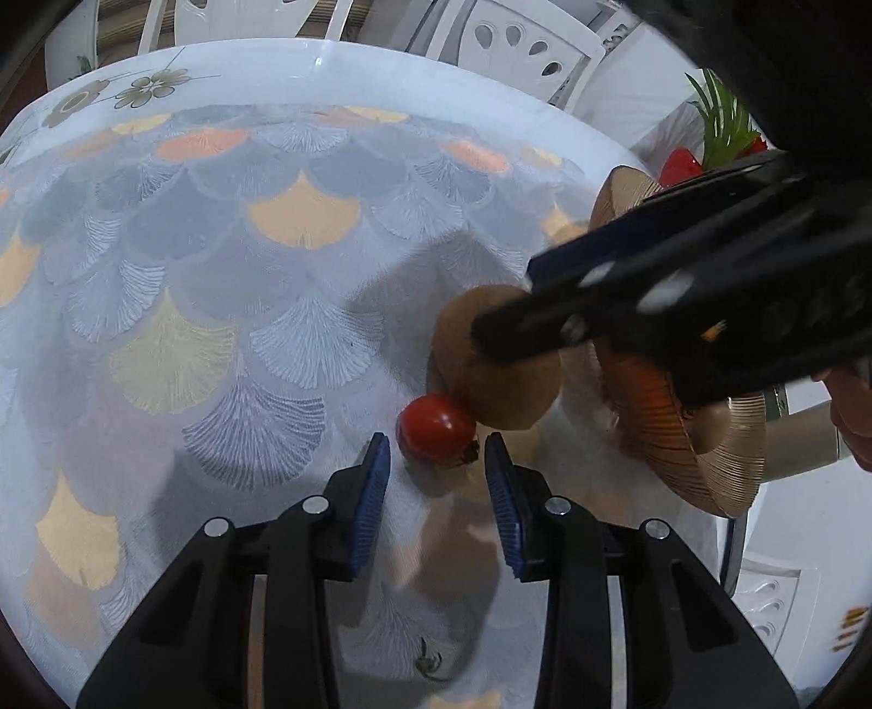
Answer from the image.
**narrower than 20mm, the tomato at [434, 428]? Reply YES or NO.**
NO

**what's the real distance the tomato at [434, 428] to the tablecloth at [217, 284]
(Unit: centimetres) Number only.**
10.6

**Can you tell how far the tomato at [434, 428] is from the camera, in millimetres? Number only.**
118

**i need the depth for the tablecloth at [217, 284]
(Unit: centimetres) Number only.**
11.7

